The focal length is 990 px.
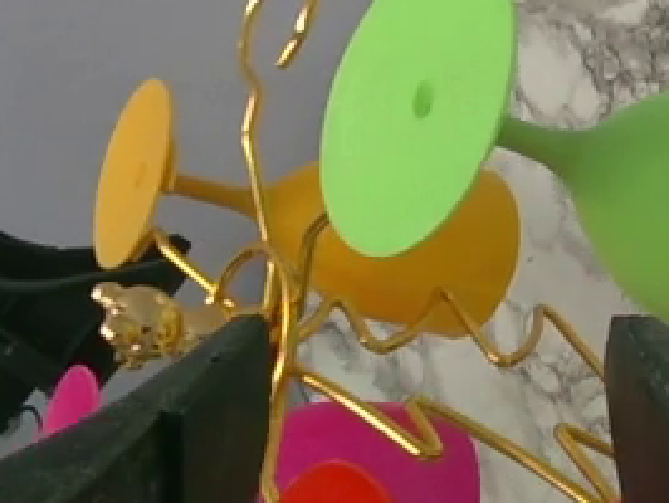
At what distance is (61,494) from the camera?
8.5cm

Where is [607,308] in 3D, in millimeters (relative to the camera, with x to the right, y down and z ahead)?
(164, 34, 581)

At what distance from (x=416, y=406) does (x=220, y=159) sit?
1.981 feet

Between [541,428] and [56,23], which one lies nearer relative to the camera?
[541,428]

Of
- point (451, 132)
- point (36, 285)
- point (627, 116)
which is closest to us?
point (451, 132)

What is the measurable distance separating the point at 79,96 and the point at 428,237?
67.1cm

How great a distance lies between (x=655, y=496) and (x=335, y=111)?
0.163 metres

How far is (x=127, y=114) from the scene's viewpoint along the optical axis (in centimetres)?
42.0

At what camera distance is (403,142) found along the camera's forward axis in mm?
229

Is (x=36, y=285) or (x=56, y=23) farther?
(x=56, y=23)

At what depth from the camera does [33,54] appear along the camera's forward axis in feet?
2.629

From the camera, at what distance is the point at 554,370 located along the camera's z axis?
0.610 metres

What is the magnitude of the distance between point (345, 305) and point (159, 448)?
1.137ft

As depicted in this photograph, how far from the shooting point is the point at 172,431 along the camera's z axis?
103 millimetres

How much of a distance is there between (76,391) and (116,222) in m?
0.066

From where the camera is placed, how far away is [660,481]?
11.0 centimetres

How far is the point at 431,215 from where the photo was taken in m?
0.209

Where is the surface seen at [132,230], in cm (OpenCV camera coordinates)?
(-7.4, -0.8, 38.5)

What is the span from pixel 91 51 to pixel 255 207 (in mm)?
451

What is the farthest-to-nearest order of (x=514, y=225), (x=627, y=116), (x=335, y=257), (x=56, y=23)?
(x=56, y=23)
(x=514, y=225)
(x=335, y=257)
(x=627, y=116)

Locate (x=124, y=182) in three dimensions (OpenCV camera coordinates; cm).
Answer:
(-8.3, -2.8, 41.2)

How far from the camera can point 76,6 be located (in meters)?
0.793
